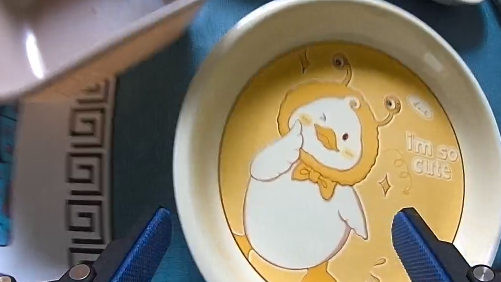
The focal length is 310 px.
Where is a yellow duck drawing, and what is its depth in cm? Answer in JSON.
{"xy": [303, 207], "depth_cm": 15.6}
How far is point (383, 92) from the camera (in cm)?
18.8
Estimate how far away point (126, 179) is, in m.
0.140
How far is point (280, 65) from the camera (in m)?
0.174
